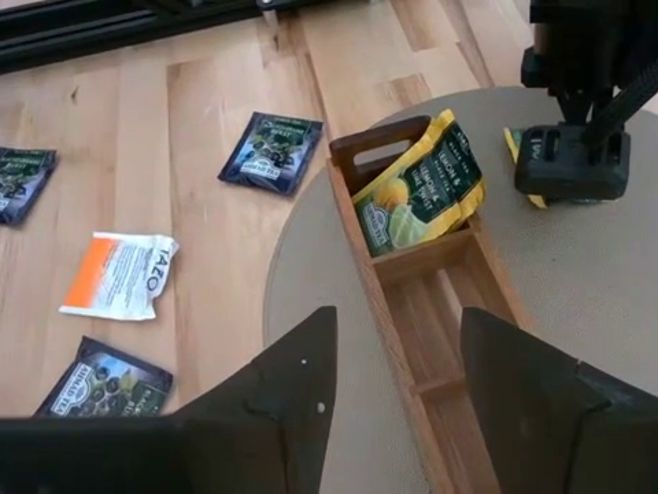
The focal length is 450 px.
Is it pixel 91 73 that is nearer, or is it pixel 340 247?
pixel 340 247

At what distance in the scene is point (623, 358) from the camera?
0.853ft

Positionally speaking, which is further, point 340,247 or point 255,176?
point 255,176

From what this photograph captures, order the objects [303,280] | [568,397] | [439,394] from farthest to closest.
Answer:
[303,280] > [439,394] > [568,397]

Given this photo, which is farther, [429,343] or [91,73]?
[91,73]

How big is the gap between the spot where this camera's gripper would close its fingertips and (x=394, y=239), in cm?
17.9

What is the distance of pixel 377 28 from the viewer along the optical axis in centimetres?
43.2

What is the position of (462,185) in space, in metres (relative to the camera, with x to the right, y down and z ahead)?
(0.079, -0.036, 0.257)

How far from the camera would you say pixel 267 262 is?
32.8 cm

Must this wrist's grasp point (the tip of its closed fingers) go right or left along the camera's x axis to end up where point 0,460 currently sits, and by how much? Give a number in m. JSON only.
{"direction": "left", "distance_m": 0.044}

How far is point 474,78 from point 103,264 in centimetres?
34.0

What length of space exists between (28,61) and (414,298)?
45.6cm

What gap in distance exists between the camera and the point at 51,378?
31.0 centimetres

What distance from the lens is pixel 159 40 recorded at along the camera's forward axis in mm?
465

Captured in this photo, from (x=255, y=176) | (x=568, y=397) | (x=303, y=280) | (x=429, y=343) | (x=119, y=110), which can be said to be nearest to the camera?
(x=568, y=397)

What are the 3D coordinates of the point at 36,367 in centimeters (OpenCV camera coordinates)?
(-19.9, 8.2, 31.6)

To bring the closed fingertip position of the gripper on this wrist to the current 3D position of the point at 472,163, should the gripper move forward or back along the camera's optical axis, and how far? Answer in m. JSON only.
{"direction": "forward", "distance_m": 0.144}

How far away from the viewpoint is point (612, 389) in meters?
0.063

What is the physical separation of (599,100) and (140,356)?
1.088 ft

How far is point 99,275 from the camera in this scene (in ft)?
1.112

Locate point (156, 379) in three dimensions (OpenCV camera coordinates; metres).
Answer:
(-0.111, 0.086, 0.297)

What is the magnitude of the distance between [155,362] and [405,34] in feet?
1.174

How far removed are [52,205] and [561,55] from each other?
390 mm

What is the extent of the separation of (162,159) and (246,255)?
12.7 cm

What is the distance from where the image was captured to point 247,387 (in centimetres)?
6.6

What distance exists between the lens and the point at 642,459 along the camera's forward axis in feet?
0.153

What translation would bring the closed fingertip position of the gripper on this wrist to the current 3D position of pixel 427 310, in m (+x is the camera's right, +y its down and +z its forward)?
(0.046, 0.023, 0.179)
